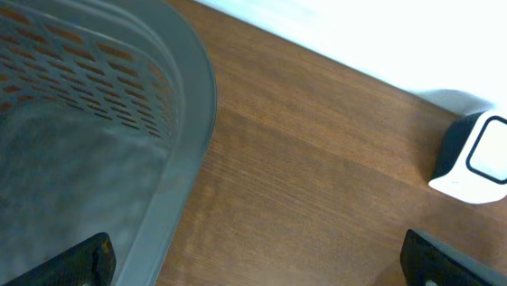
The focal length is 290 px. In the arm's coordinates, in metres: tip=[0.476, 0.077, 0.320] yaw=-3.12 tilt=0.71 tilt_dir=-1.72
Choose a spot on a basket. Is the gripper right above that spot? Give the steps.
Basket: pixel (187, 88)
Going straight down, the gripper lands at: (224, 222)
Error right in the image ≈ -0.032 m
Error up in the image ≈ 0.078 m
Image right, in the arm's axes = (cos(yaw), sin(yaw)) = (cos(-3.12), sin(-3.12)) = (-1.000, -0.022)
Image up, in the arm's axes = (-sin(yaw), cos(yaw)) = (0.022, -1.000)
Move = error right × image right + error up × image up = -0.032 × (-1.000, -0.022) + 0.078 × (0.022, -1.000) = (0.034, -0.077) m
Target = tip + move = (0.476, 0.077) + (0.034, -0.077) = (0.510, 0.000) m
Distance to move = √(0.034² + (-0.077)²) = 0.084 m
Lined up (within 0.02 m)? 0.084 ≥ 0.02, so no
